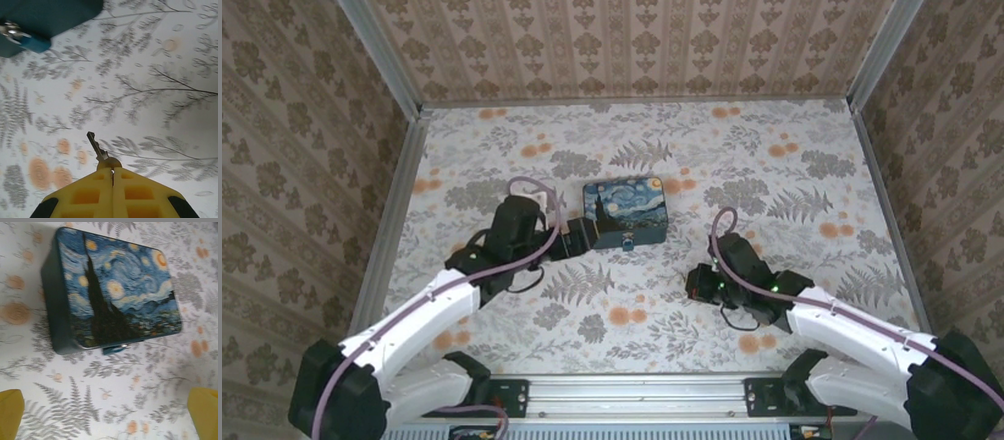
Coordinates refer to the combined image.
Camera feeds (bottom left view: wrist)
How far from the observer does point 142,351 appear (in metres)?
0.306

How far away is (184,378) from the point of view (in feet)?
1.158

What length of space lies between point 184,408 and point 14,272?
1.176 feet

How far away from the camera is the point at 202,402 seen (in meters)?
0.084

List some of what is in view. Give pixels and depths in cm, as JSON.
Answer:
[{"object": "padlock", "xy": [115, 349], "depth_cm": 23.8}]

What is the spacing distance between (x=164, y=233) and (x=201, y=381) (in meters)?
0.356

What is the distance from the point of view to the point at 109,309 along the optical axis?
0.618 ft

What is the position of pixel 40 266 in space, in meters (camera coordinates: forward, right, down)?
(0.234, -0.092, -0.087)

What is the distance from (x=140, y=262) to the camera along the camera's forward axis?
235mm

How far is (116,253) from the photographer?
0.698 feet

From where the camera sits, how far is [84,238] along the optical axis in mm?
189

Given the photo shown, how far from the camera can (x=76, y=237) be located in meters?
0.183

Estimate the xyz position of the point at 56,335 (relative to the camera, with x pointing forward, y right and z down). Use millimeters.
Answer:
(198, -59, 5)

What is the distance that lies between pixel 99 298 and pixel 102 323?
0.088 ft

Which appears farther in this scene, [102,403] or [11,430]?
[102,403]

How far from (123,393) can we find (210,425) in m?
0.195

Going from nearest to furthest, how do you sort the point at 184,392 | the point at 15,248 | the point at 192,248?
1. the point at 15,248
2. the point at 184,392
3. the point at 192,248

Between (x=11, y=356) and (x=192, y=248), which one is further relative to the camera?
(x=192, y=248)
